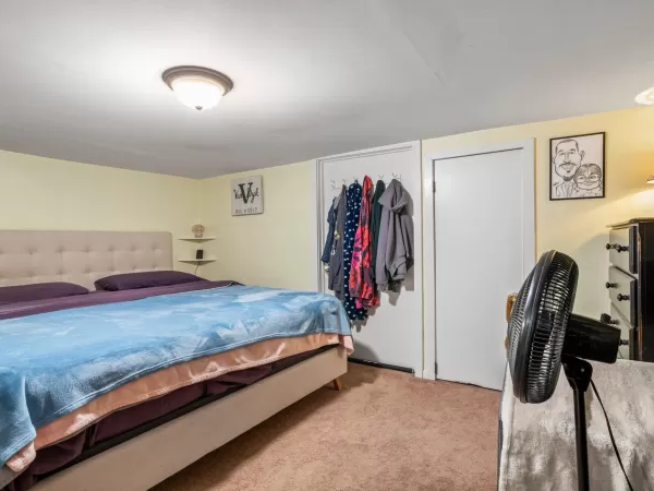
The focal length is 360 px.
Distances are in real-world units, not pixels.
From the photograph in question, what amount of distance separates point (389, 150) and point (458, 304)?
1405 mm

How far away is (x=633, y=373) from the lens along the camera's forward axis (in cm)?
106

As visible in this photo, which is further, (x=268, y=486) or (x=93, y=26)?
(x=268, y=486)

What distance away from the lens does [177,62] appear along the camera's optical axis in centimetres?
160

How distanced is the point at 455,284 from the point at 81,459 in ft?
8.13

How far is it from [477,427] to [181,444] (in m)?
1.66

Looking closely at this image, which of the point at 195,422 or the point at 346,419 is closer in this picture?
the point at 195,422

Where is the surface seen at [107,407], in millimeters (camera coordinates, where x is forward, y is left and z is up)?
(1346, 805, -594)

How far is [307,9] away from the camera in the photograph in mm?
1254

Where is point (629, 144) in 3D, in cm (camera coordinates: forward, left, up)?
(221, -187, 62)

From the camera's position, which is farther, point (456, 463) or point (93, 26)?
point (456, 463)

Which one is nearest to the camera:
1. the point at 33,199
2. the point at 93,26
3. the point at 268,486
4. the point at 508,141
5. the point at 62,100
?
the point at 93,26

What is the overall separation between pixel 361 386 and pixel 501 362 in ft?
3.51

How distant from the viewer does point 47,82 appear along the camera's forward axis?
1755 millimetres

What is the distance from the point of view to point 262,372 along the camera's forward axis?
2051 mm

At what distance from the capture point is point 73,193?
11.0 ft

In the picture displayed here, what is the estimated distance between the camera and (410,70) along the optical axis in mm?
1702

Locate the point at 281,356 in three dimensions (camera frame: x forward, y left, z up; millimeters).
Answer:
(2141, 265, -650)

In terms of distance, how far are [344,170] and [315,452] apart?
2.34 m

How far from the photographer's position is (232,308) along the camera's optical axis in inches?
86.0

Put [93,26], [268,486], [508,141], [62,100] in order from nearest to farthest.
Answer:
1. [93,26]
2. [268,486]
3. [62,100]
4. [508,141]

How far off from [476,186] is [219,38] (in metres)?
2.07

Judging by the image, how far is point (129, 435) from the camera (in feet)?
4.80
